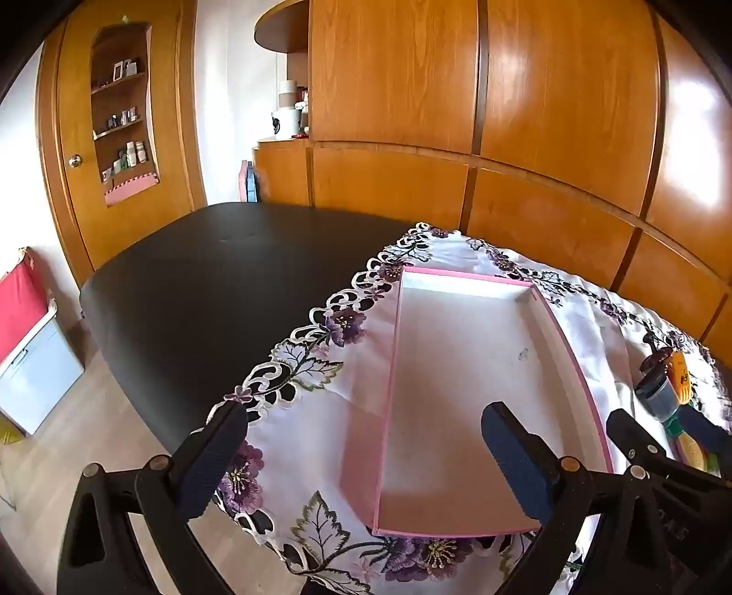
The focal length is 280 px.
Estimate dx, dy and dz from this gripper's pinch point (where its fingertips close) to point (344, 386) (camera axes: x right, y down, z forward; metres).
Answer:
(-0.017, 0.024, 0.117)

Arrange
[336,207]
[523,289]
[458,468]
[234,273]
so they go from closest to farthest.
[458,468] < [523,289] < [234,273] < [336,207]

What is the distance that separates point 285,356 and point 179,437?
0.138 metres

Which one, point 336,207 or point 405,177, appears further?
point 336,207

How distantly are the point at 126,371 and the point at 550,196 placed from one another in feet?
2.481

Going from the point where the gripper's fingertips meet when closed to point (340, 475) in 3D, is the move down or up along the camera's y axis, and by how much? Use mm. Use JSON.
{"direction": "down", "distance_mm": 78}

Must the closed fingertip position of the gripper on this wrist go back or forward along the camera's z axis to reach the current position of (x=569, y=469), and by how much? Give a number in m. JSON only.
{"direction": "back", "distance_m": 0.073}

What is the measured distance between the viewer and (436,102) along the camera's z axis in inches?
16.34

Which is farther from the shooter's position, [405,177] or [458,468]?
[405,177]

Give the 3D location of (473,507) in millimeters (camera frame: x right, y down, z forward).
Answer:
(79, 134, 157)

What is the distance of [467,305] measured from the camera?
1.109ft

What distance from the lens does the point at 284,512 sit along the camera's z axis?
0.526 ft

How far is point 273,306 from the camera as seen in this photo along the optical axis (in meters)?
0.344

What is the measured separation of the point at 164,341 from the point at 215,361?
0.103 m

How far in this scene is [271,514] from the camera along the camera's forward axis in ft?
0.522

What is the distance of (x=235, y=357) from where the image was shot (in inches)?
10.81

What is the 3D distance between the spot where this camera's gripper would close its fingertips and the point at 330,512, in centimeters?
10.5

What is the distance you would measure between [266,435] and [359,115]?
0.615 metres

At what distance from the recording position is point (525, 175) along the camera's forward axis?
42.6 cm

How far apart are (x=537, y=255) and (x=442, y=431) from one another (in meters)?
0.482

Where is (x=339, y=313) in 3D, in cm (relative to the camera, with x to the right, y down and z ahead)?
(-2.9, -0.8, 33.0)

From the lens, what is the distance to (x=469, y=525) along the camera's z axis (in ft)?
0.479

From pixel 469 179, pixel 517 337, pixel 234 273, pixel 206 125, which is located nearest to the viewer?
pixel 517 337

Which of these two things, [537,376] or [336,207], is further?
[336,207]

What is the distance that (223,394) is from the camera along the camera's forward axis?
236 mm

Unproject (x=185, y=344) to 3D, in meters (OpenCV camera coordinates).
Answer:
(-0.215, 0.030, 0.292)

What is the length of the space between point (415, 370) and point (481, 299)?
6.25 inches
